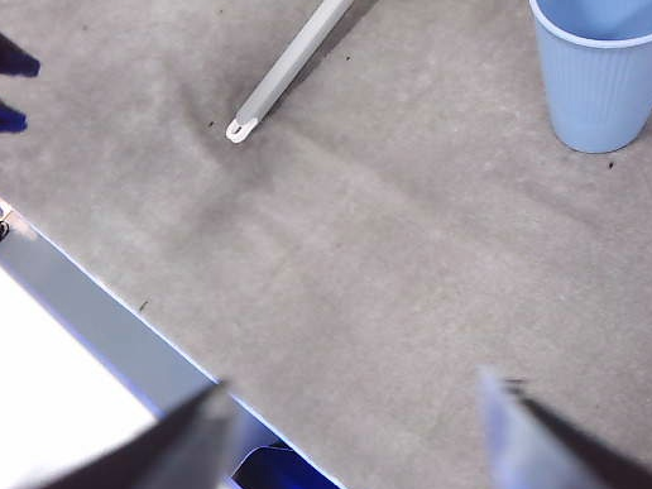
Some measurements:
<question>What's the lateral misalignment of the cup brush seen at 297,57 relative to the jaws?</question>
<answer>Should be 5 cm to the left.</answer>
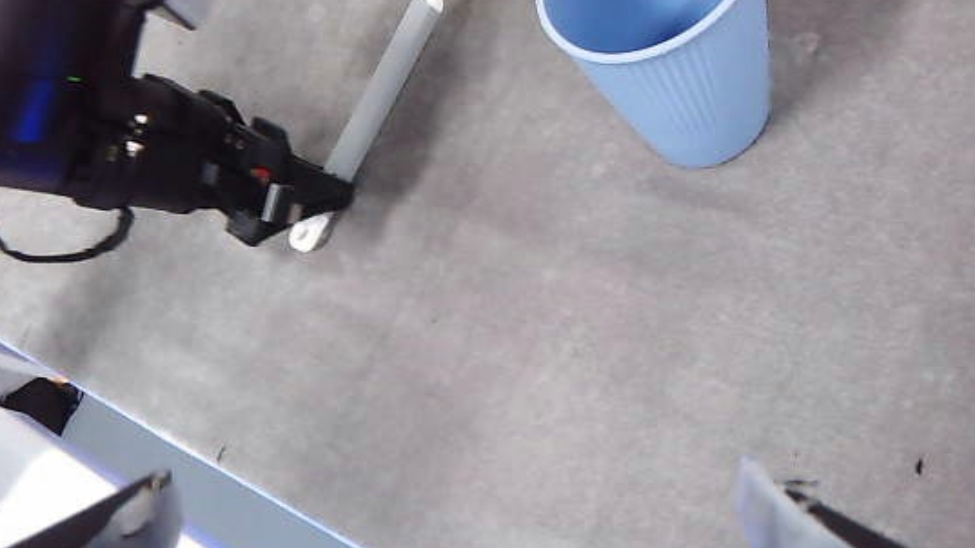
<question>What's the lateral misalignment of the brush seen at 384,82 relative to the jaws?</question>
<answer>Should be 5 cm to the left.</answer>
